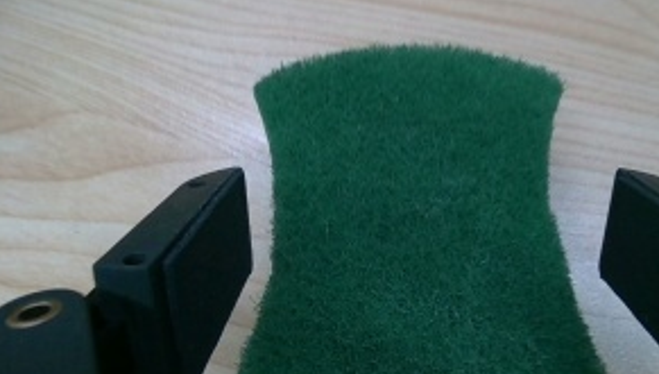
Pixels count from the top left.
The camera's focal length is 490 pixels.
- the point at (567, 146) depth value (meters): 0.135
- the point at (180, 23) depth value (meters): 0.172
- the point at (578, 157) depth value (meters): 0.133
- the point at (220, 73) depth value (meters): 0.161
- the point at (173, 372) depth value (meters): 0.070
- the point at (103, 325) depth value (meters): 0.068
